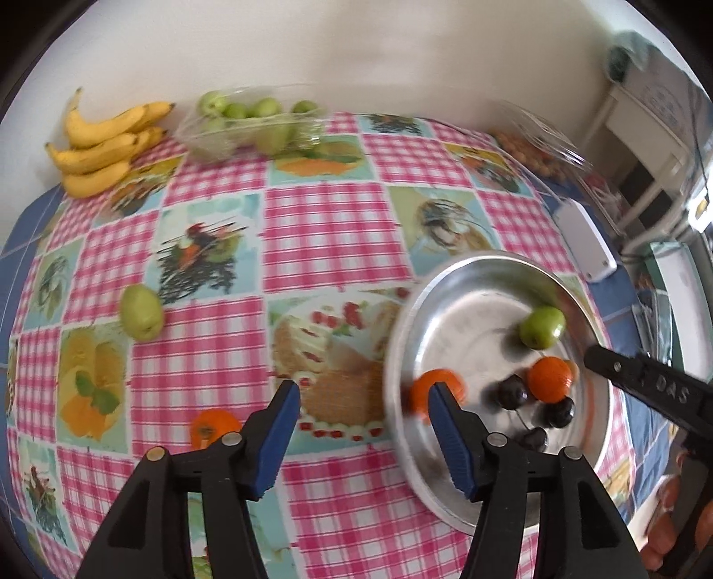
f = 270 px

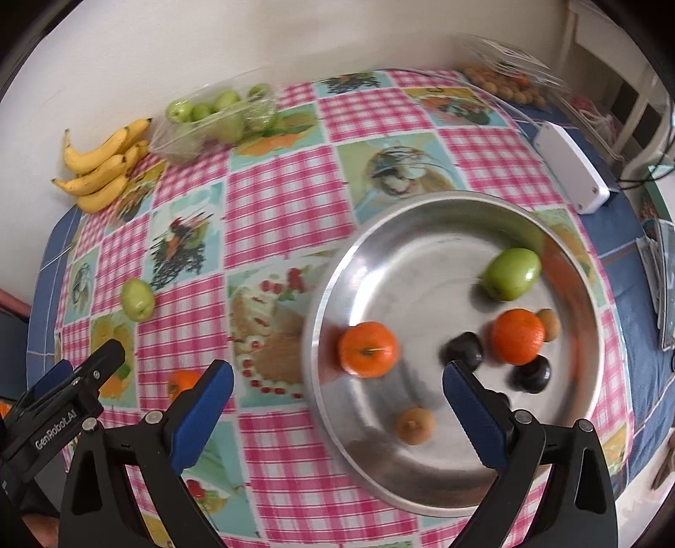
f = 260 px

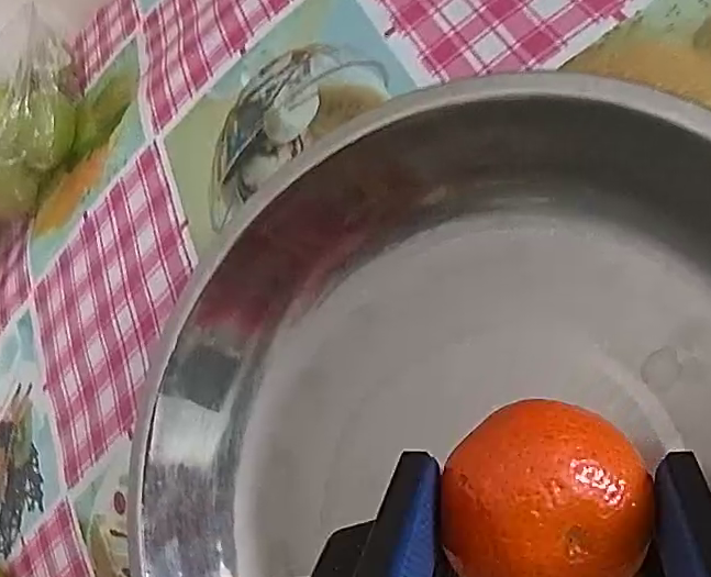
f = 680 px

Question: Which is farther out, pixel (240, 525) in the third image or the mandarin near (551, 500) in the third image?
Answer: pixel (240, 525) in the third image

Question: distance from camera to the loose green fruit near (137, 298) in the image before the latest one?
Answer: approximately 19.3 cm

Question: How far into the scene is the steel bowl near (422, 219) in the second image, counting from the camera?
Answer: approximately 18.5 cm

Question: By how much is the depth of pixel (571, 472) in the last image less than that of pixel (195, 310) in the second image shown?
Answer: 11.0 cm

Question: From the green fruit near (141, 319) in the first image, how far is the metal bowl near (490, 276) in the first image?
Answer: approximately 28.2 cm

